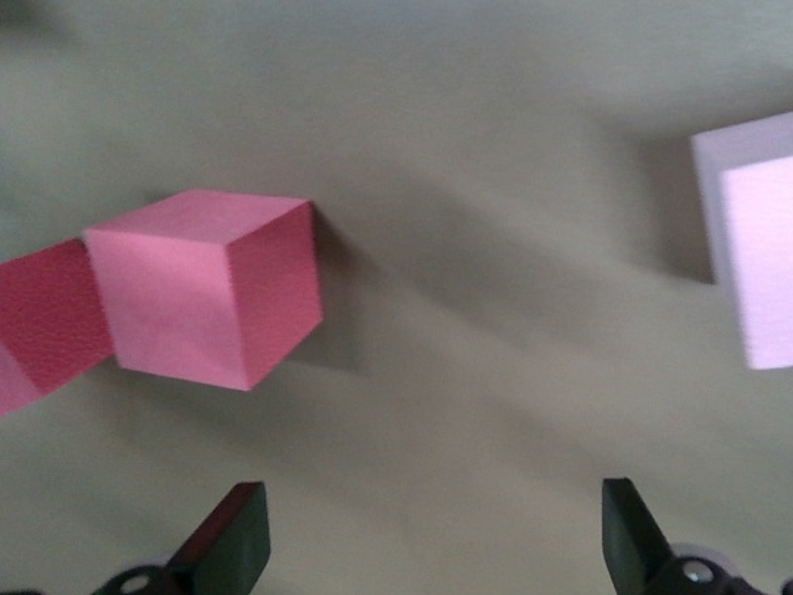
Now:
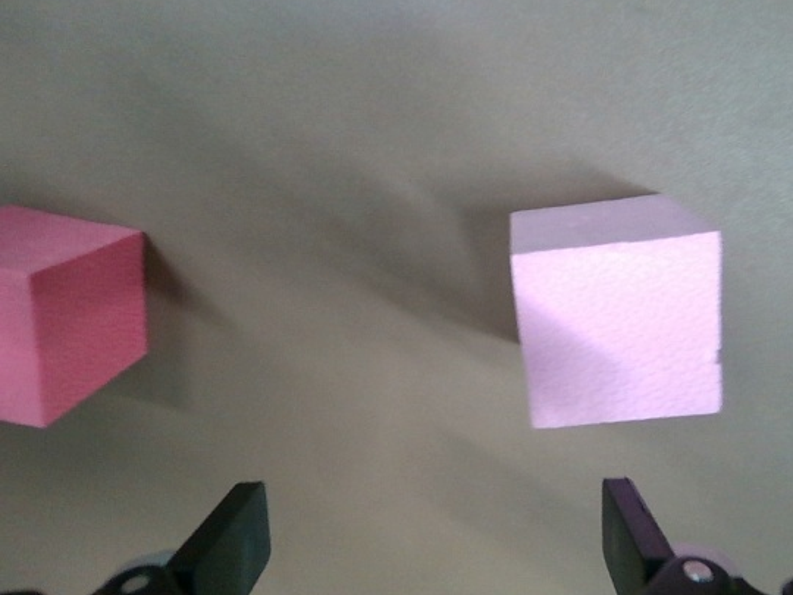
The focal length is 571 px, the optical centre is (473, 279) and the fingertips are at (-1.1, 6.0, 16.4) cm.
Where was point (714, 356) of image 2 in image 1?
out of view
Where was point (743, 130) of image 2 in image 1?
out of view
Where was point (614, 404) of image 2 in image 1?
out of view
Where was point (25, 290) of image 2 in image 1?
[221, 261]
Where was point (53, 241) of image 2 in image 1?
[237, 216]
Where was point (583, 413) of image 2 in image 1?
out of view
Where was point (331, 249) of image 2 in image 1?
[495, 198]
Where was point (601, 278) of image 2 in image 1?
out of view
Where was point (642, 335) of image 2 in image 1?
out of view
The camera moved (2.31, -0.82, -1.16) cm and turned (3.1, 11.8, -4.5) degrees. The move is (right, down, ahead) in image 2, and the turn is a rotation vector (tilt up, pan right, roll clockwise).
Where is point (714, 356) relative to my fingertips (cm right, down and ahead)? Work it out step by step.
In image 1: out of view, so can't triangulate
Depth ≈ 16.9 cm
Right of the camera = (x − centre x) × depth / focal length = (714 − 473) × 16.9 / 571 = 7.1 cm
Down from the camera = (y − centre y) × depth / focal length = (356 − 279) × 16.9 / 571 = 2.3 cm
Offset = (right, down, depth) − fingertips = (7.1, 2.3, 16.9) − (-1.1, 6.0, 16.4) = (8.2, -3.7, 0.5) cm
Between the fingers? no
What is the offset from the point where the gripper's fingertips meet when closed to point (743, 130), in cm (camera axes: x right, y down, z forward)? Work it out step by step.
In image 1: out of view, so can't triangulate
Depth ≈ 20.6 cm
Right of the camera ≈ 9.9 cm
Down from the camera ≈ -5.5 cm
Offset = (right, down, depth) − fingertips = (9.9, -5.5, 20.6) − (-1.1, 6.0, 16.4) = (11.0, -11.5, 4.2) cm
Between the fingers? no
